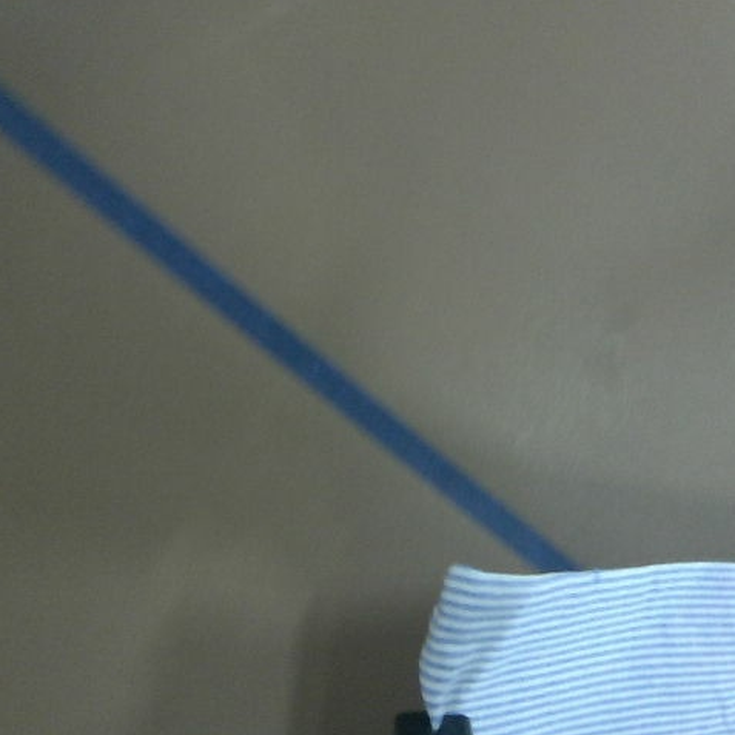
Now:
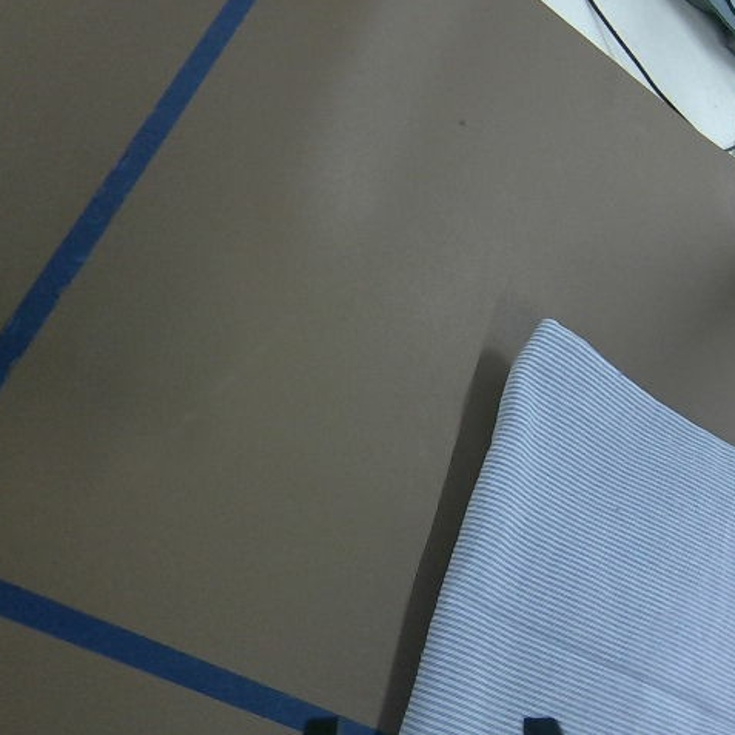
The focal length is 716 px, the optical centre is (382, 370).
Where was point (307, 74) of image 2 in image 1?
out of view
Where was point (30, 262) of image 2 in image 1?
out of view
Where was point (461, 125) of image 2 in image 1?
out of view
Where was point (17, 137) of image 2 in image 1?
out of view
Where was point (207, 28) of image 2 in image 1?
out of view
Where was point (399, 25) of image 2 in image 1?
out of view
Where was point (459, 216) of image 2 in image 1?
out of view
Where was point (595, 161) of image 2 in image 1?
out of view
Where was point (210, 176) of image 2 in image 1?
out of view
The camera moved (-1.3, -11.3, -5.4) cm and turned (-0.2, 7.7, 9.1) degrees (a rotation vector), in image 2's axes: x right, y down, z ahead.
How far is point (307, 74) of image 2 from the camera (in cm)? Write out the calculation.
Same point in image 1: out of view, so can't triangulate
Estimated depth: about 33.1 cm
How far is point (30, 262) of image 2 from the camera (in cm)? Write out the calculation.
Same point in image 1: out of view, so can't triangulate
Estimated depth: about 25.5 cm
